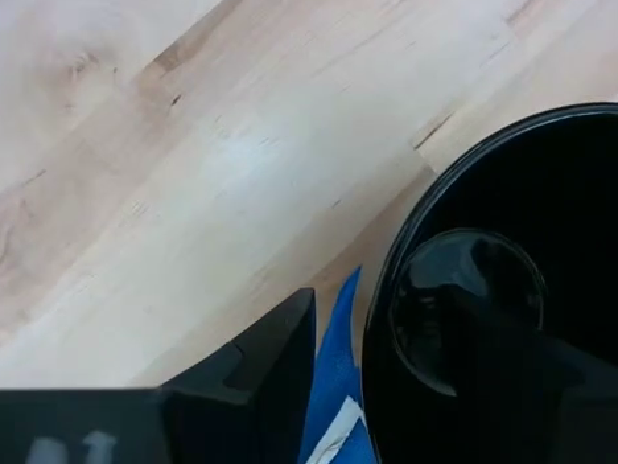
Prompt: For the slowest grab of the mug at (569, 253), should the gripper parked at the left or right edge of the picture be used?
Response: Left

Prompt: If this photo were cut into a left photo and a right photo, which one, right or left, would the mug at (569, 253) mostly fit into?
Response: Right

